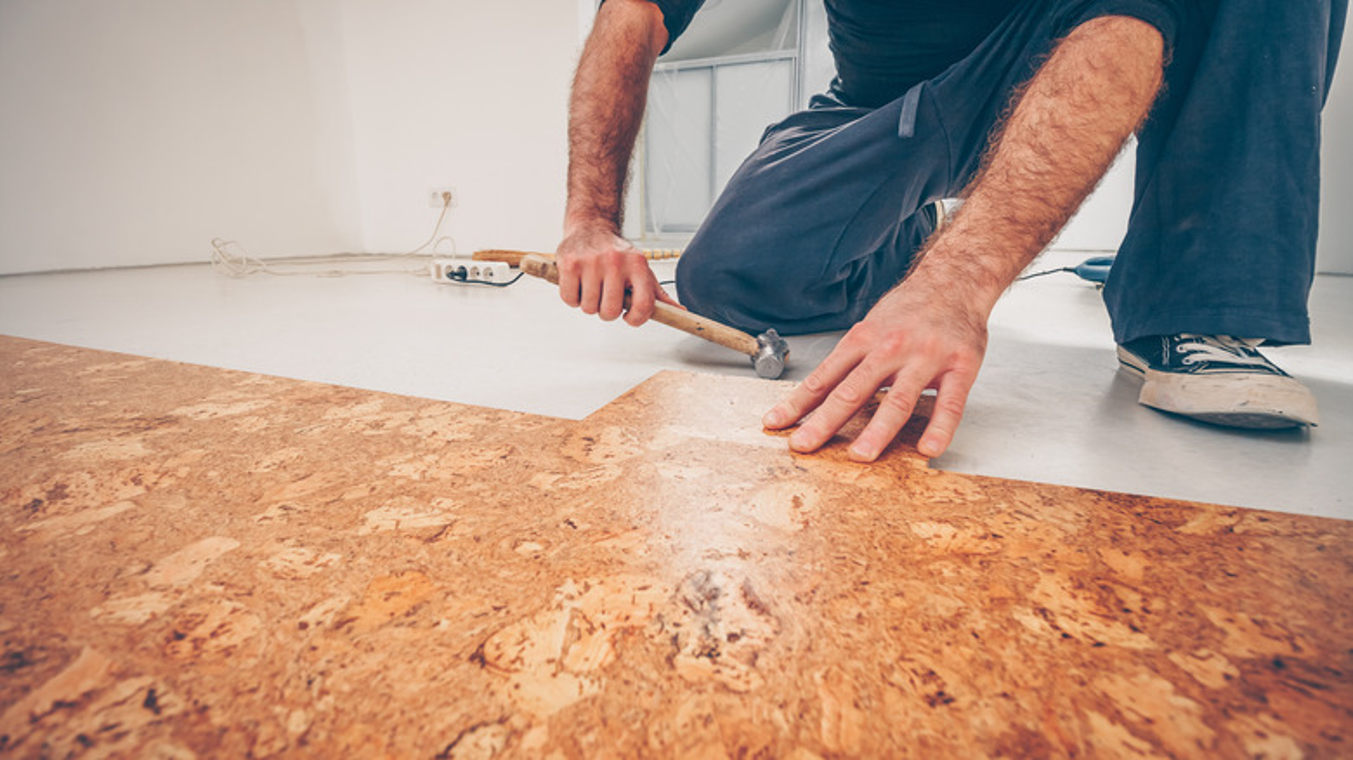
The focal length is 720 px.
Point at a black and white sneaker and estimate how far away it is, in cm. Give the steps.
Location: (1216, 380)
Opposite edges: (1119, 354), (1319, 415)
Span in pixels = sqrt((1319 - 1119)^2 + (415 - 354)^2) = 209 px
Actual span: about 20.2 cm
Distance = focal length * actual span / span in pixels = 720 * 20.2 / 209 = 69.6 cm
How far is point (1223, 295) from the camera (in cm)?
73.5
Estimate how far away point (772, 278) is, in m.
1.04
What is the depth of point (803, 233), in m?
1.03
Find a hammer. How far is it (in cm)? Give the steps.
Location: (698, 327)
Opposite edges: (524, 261), (784, 358)
Span in pixels = sqrt((784 - 524)^2 + (358 - 261)^2) = 278 px
Actual span: about 33.2 cm
Distance = focal length * actual span / span in pixels = 720 * 33.2 / 278 = 86.0 cm
